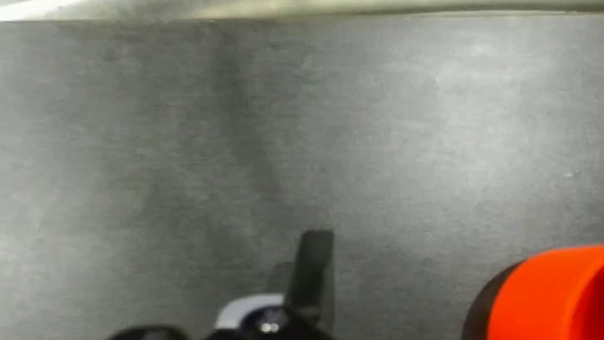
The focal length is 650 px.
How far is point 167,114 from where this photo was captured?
19.3cm

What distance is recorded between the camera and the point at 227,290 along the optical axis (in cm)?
18.6

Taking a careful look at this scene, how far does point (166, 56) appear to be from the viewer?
0.196m

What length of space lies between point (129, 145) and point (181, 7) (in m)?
0.109

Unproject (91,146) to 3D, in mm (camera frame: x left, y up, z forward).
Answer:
(58, 6, 193)

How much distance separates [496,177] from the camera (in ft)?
0.614

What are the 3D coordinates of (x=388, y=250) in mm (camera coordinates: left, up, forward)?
(-25, -23, 185)

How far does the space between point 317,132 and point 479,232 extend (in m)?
0.055

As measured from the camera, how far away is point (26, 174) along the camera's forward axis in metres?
0.193

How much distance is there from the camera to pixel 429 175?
7.40 inches

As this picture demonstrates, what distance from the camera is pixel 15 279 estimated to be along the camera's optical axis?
189 millimetres

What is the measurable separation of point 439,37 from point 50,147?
11.5 cm

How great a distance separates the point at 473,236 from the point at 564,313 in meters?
0.048

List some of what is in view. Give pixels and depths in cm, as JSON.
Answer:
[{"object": "bench", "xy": [402, 111], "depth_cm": 19.1}, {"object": "red cup", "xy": [600, 327], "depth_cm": 17.6}]

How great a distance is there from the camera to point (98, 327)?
18.6cm
